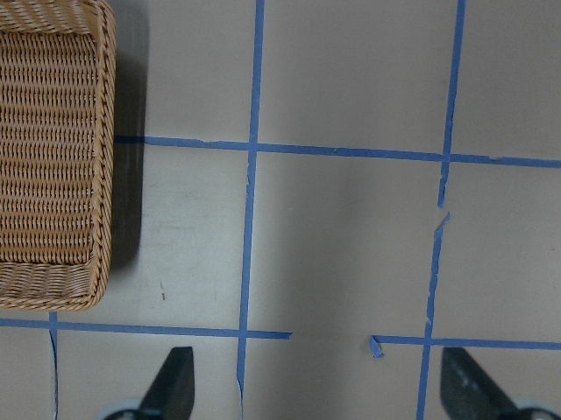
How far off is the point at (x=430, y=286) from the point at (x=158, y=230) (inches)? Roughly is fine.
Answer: ~14 in
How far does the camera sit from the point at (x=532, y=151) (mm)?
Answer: Around 507 mm.
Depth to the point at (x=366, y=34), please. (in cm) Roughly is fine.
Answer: That's 49 cm.
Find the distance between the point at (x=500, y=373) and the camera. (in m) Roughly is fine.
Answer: Roughly 0.54 m from the viewpoint.
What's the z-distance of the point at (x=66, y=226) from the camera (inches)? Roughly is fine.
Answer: Somewhere near 19 in.
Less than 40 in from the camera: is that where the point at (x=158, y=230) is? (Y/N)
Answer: Y.
